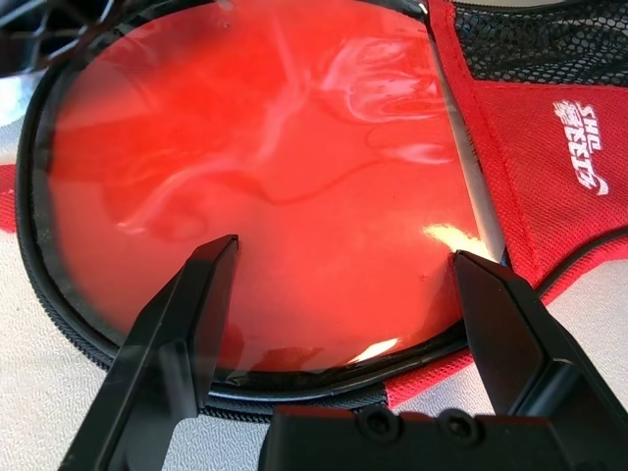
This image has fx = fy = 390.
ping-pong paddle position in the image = x=266, y=186
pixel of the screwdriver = No screwdriver in this image.
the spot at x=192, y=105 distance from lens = 15 cm.
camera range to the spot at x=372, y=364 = 12 cm.
